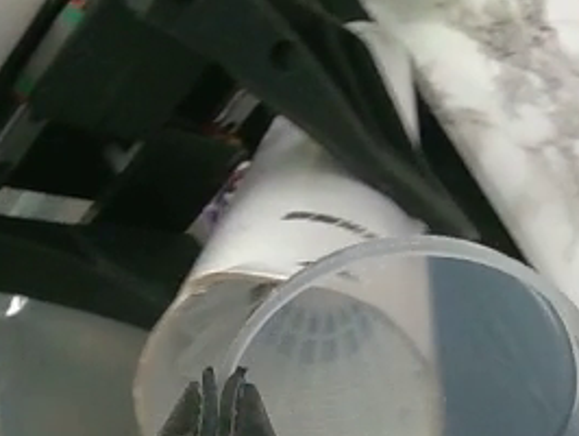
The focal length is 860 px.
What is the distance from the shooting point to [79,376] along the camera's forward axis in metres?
0.75

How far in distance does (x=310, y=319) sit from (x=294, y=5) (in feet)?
0.36

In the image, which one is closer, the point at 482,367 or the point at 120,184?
the point at 482,367

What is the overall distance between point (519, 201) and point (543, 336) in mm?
308

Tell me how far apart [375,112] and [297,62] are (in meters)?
0.04

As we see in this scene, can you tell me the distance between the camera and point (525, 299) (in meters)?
0.16

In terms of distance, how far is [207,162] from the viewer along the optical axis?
28.6cm

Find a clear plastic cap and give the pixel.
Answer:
(429, 395)

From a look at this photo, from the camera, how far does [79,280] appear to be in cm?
24.7

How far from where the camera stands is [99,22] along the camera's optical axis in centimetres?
21.5

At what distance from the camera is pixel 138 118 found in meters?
0.25

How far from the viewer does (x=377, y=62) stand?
277mm

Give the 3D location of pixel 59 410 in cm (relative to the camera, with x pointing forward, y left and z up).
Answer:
(75.7, 20.8, -17.4)

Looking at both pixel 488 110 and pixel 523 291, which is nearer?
pixel 523 291

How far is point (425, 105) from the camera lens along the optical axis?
20.91 inches

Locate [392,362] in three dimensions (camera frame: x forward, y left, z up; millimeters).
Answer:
(173, -21, -30)

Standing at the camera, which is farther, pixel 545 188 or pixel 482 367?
pixel 545 188

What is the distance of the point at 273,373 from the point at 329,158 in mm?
96
